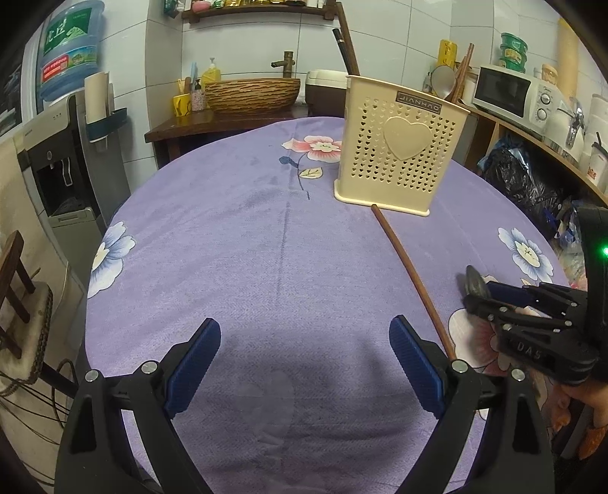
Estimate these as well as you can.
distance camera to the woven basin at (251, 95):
64.0 cm.
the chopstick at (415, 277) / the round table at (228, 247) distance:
17.4 cm.
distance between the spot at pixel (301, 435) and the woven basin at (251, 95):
85.5 cm.
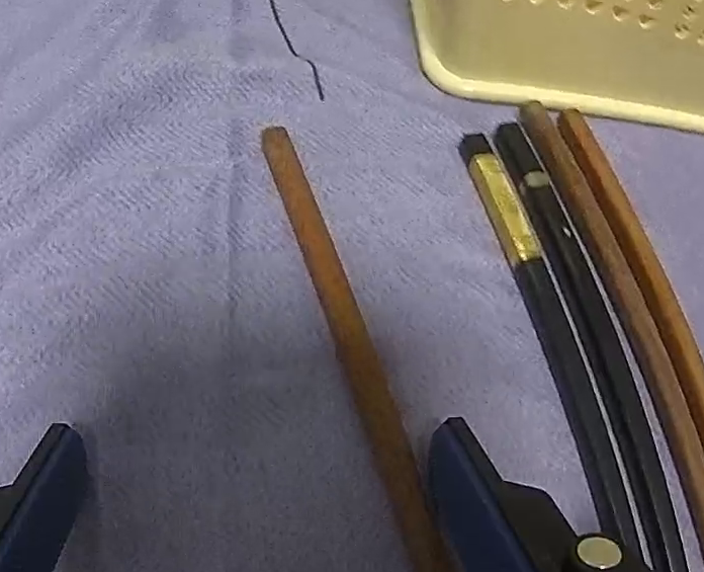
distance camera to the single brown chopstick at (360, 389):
12.9 cm.
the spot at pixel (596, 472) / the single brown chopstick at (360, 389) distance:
5.6 cm.
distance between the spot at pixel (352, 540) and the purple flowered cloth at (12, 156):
13.2 cm.
